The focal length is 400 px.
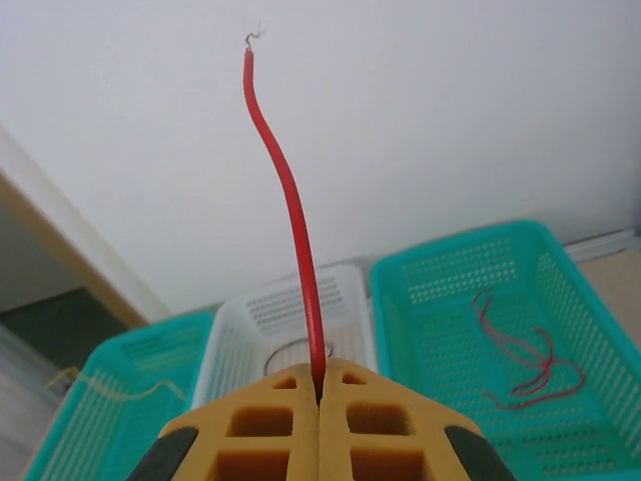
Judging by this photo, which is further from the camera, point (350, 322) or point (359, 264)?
point (359, 264)

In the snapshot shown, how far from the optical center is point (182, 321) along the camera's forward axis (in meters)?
0.706

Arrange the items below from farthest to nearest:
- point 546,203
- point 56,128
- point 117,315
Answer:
point 117,315, point 546,203, point 56,128

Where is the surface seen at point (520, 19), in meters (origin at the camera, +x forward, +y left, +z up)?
(0.488, -0.252, 0.273)

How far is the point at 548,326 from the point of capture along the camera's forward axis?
54.9 cm

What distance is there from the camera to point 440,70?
0.527m

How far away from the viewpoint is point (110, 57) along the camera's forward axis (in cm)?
53.1

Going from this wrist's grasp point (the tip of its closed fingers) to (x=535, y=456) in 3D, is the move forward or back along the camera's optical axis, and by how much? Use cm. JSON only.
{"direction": "forward", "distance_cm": 34.8}

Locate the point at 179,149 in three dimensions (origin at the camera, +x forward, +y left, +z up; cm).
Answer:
(61.2, 21.5, 13.7)

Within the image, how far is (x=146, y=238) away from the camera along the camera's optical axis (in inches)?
28.72

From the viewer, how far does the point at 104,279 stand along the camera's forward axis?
0.798m

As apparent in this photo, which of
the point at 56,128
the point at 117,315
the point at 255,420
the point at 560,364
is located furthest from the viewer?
the point at 117,315

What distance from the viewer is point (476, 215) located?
673 mm

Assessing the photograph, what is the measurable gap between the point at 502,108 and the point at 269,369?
55.0cm

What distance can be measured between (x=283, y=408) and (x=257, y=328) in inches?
26.32

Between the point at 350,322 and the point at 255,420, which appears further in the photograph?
the point at 350,322

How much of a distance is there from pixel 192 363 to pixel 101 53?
0.534 meters

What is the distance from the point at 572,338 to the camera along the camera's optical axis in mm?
501

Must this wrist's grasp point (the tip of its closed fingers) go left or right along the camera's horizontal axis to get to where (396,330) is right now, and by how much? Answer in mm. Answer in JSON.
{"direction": "right", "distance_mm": 113}

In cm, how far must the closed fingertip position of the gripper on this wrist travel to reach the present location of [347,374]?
1.2

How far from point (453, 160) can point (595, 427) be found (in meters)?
0.387

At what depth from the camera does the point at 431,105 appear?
556 millimetres

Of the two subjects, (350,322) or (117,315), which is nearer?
(350,322)

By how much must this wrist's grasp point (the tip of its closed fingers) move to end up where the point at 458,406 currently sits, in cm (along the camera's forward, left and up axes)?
(42.2, -18.3, -18.7)

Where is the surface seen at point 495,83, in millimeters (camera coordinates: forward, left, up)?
(536, -242, 211)

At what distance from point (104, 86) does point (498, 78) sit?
0.548m

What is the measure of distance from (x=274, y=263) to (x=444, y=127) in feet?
1.260
